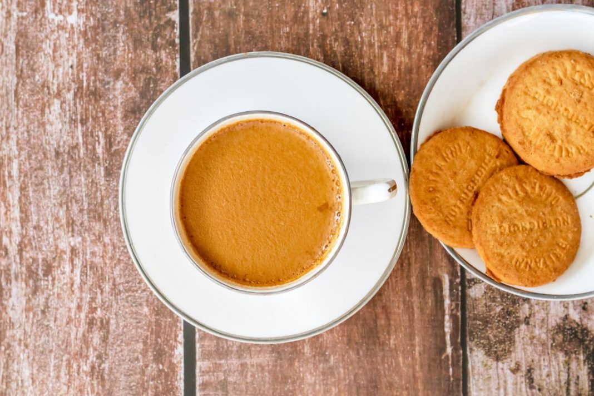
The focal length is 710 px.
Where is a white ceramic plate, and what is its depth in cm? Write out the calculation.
Position in the image: (309, 107)
Endpoints: (250, 54), (278, 340)
Span in the image = sqrt((278 - 250)**2 + (340 - 54)**2) = 287 px
Physical span ~ 14.3 cm
Distance from the camera = focal length * physical span / span in the image = 710 * 14.3 / 287 = 35.4 cm
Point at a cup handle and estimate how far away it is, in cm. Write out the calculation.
Position in the image: (372, 191)
Endpoints: (350, 193), (395, 187)
Span in the image = sqrt((395 - 350)**2 + (193 - 187)**2) = 45 px
Physical span ~ 2.0 cm
Distance from the camera = focal length * physical span / span in the image = 710 * 2.0 / 45 = 31.6 cm
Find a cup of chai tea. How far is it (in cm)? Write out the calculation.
Position in the image: (265, 201)
Endpoints: (172, 208), (395, 194)
Span in the image = sqrt((395 - 172)**2 + (208 - 194)**2) = 223 px
Physical span ~ 10.8 cm
Distance from the camera = focal length * physical span / span in the image = 710 * 10.8 / 223 = 34.4 cm
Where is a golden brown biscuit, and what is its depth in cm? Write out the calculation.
Position in the image: (454, 179)
Endpoints: (430, 233), (476, 129)
Span in the image = sqrt((476 - 430)**2 + (233 - 129)**2) = 114 px
Physical span ~ 5.7 cm
Distance from the camera = focal length * physical span / span in the image = 710 * 5.7 / 114 = 35.5 cm
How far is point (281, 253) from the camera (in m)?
0.344
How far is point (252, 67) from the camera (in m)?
0.348
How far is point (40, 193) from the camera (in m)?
0.386
